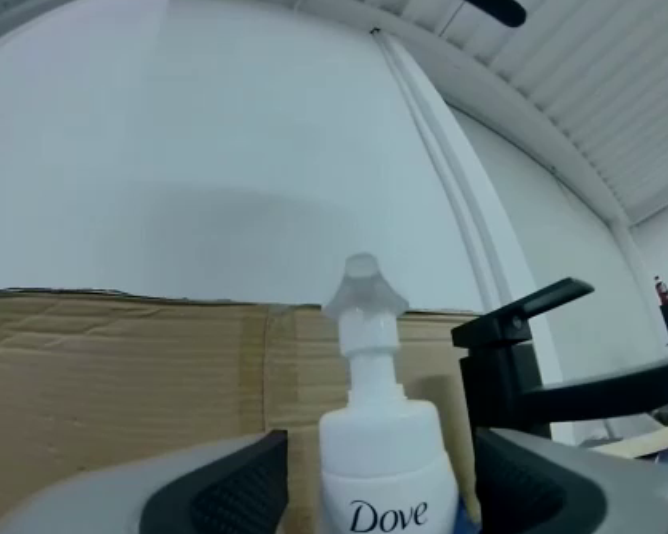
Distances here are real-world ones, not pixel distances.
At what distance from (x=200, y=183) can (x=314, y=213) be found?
0.444ft

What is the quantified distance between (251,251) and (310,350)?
120 mm

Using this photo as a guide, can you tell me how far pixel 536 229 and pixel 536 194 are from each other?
44.8 cm

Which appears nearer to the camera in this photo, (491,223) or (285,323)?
(285,323)

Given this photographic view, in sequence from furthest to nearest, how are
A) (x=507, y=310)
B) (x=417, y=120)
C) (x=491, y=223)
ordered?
1. (x=417, y=120)
2. (x=491, y=223)
3. (x=507, y=310)

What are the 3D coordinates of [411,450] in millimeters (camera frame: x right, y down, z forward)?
(21, 53, 55)

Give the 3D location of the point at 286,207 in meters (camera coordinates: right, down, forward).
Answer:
(-0.054, -0.068, 0.284)

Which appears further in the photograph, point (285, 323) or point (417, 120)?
point (417, 120)

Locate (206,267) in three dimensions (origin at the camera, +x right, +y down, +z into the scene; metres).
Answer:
(-0.116, -0.002, 0.220)

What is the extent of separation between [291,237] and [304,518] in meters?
0.244

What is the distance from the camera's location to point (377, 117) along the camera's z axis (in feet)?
1.627

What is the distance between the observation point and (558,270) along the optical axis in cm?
83.1

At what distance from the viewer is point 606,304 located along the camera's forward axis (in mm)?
903

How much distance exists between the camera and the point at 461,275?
0.303m

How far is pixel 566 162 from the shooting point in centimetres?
164.0

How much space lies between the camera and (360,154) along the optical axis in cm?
38.8

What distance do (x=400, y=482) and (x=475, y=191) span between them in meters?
0.467

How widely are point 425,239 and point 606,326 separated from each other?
1.481 m

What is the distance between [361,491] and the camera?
0.167ft

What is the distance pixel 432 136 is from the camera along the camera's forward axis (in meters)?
0.511

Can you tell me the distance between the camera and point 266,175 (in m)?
0.305

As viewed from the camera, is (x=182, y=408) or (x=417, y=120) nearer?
(x=182, y=408)

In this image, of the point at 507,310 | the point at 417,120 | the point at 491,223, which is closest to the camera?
the point at 507,310
